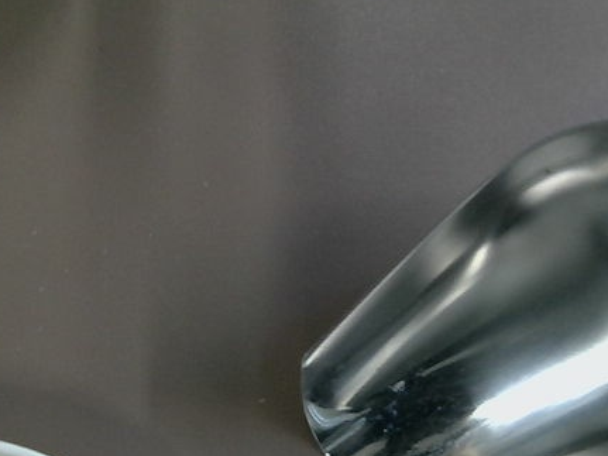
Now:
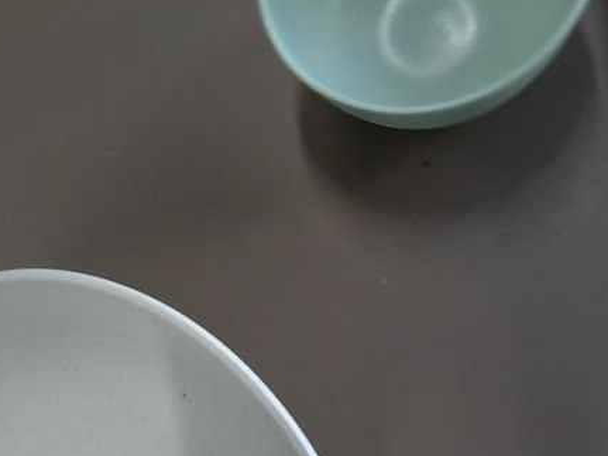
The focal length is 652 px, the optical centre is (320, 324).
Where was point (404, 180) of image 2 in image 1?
out of view
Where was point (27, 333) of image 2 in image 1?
out of view
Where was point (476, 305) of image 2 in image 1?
out of view
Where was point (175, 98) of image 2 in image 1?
out of view
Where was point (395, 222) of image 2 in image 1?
out of view
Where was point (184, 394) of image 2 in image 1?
out of view
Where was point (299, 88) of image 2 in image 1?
out of view
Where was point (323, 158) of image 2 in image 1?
out of view
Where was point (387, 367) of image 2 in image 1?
out of view
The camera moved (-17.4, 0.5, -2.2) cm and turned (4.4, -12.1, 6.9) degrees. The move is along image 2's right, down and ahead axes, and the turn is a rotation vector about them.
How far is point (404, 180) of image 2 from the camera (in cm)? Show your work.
Same point in image 1: out of view, so can't triangulate
Depth by eye ≈ 30.4 cm
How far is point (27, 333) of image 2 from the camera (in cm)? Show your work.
Same point in image 1: out of view, so can't triangulate
Depth by eye ≈ 18.5 cm
